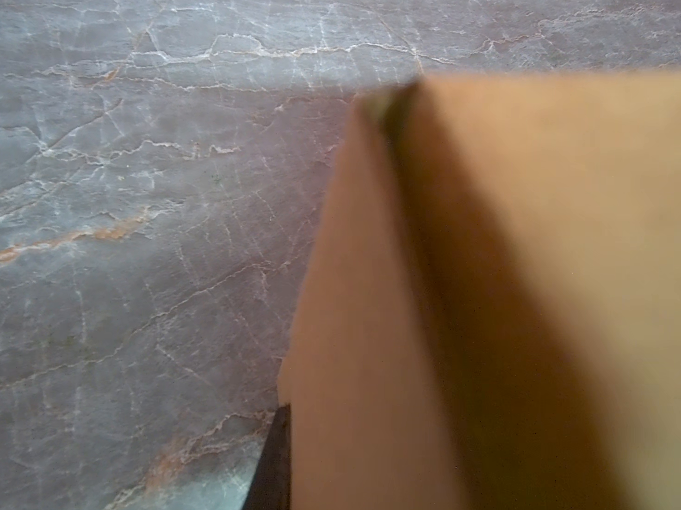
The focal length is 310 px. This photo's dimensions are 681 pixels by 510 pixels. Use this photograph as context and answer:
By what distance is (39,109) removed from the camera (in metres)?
0.14

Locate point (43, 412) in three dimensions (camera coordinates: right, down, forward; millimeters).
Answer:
(-118, 59, 112)

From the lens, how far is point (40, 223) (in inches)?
5.05

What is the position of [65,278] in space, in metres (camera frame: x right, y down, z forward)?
(-0.124, 0.010, 0.126)

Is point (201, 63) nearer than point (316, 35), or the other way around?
point (201, 63)

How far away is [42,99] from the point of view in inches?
5.64

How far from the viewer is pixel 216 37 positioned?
0.18 m

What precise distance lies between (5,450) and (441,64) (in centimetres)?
30.7

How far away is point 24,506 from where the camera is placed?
103mm

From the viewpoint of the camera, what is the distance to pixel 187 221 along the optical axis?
149 millimetres

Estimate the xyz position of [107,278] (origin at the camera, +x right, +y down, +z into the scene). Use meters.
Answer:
(-0.107, 0.010, 0.131)

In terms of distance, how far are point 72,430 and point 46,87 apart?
16.1 cm

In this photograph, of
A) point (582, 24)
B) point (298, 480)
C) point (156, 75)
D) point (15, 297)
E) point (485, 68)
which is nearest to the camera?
point (298, 480)

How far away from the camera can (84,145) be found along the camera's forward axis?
5.65 inches

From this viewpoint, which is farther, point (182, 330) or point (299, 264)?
point (299, 264)

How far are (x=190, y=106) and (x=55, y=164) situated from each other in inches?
2.87

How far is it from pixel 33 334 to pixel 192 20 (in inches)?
7.35

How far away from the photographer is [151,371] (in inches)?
4.98

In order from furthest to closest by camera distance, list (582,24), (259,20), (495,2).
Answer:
(582,24), (495,2), (259,20)

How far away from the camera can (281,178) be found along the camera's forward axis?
17.0 cm

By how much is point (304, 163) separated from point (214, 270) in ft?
0.25

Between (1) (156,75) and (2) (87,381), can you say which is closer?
(2) (87,381)

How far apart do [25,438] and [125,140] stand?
0.13 meters
